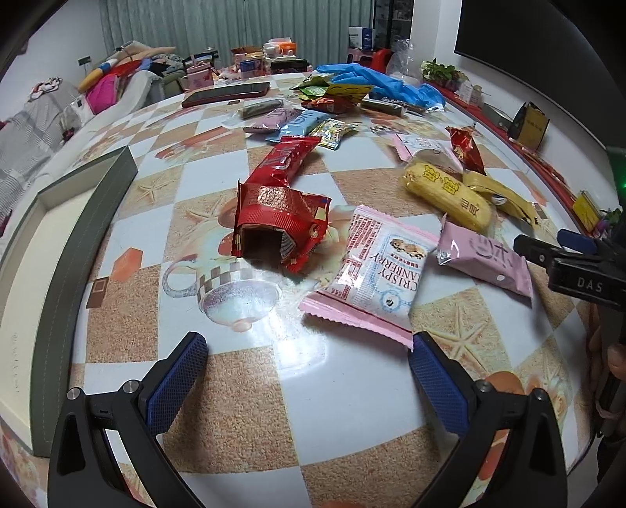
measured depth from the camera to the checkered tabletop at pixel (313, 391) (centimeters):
9.8
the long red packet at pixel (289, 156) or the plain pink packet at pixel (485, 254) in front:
plain pink packet
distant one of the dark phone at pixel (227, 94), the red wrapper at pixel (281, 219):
dark phone
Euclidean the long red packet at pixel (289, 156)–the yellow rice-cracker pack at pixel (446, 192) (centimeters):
12.1
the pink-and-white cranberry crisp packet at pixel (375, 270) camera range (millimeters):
113
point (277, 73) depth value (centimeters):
73.8
